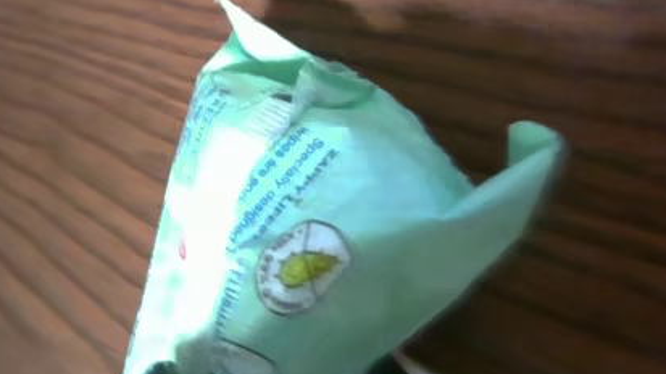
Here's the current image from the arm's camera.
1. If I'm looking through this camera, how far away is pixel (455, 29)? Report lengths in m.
0.099 metres
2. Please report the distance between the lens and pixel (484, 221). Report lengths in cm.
8.1 centimetres
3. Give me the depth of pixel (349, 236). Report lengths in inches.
2.9 inches
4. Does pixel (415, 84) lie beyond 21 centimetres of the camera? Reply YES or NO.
NO
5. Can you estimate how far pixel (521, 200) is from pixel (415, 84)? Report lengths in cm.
3.1 centimetres
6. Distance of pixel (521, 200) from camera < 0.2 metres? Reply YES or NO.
YES
